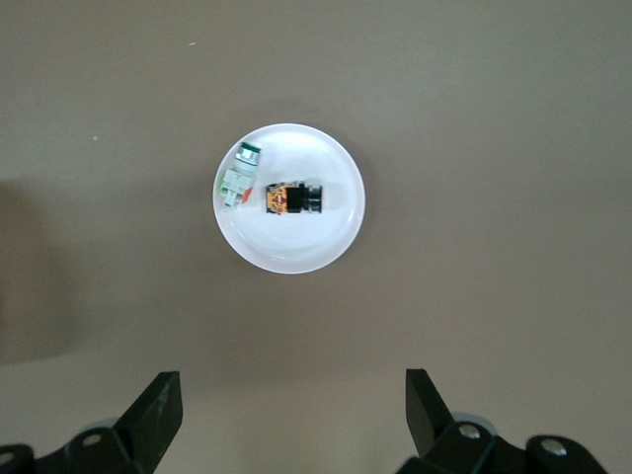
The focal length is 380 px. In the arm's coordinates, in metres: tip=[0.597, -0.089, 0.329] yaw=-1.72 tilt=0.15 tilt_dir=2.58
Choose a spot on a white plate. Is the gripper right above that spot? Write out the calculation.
White plate: pixel (301, 242)
Spot straight below the gripper: (322, 220)
Error right in the picture ≈ -0.028 m
Error up in the picture ≈ -0.029 m
Picture right, in the arm's axes = (cos(yaw), sin(yaw)) = (cos(-1.72), sin(-1.72)) = (-0.149, -0.989)
Picture up, in the arm's axes = (-sin(yaw), cos(yaw)) = (0.989, -0.149)
Move = error right × picture right + error up × picture up = -0.028 × (-0.149, -0.989) + (-0.029) × (0.989, -0.149) = (-0.025, 0.032) m
Goal = tip + move = (0.597, -0.089) + (-0.025, 0.032) = (0.572, -0.057) m
Length of the move = √((-0.025)² + 0.032²) = 0.041 m
Lined up (within 0.02 m)? 0.041 ≥ 0.02, so no
